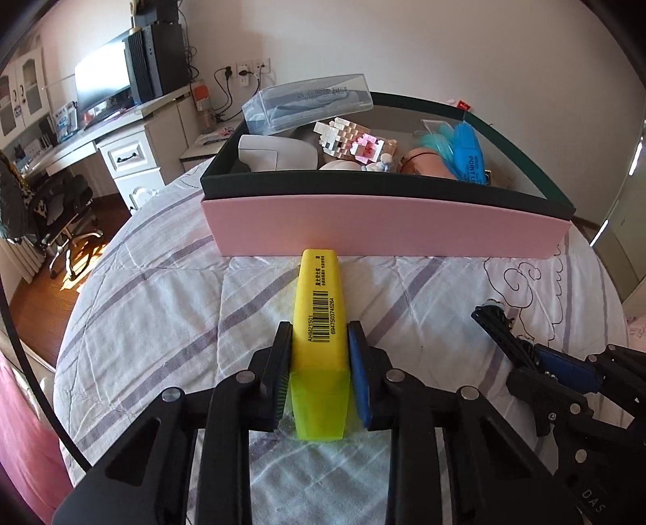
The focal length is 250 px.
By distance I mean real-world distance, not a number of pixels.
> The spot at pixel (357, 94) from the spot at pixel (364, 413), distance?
They're about 19.9 cm apart.
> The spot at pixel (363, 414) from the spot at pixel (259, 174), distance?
They're about 11.3 cm apart.
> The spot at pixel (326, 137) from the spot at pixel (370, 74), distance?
They're about 118.3 cm apart.
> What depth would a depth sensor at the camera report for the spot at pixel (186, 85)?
Looks like 83.4 cm.
